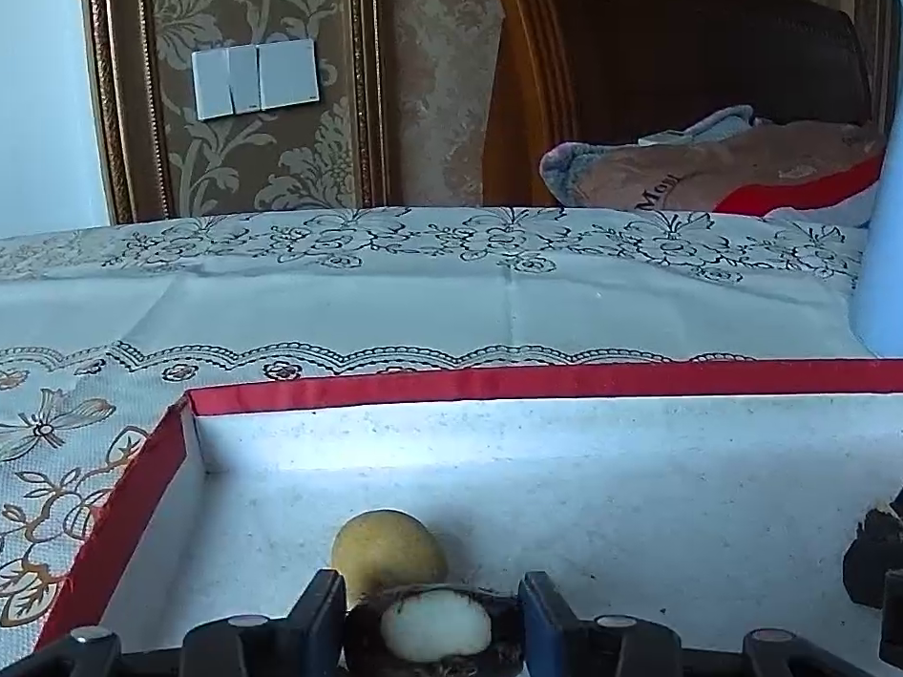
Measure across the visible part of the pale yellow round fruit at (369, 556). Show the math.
Real span ≈ 2.8 cm
Endpoints: (332, 567), (434, 537)
Apparent span = √((434 − 332)² + (567 − 537)²) = 106 px
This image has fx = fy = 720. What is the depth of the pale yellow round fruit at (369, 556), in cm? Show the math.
Distance from the camera = focal length × real span ÷ apparent span = 720 × 2.8 ÷ 106 = 19.0 cm
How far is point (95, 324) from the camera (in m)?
0.385
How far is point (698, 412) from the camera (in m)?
0.248
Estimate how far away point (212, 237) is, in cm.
52.0
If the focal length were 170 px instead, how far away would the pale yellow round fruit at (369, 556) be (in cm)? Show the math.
Distance from the camera = focal length × real span ÷ apparent span = 170 × 2.8 ÷ 106 = 4.5 cm
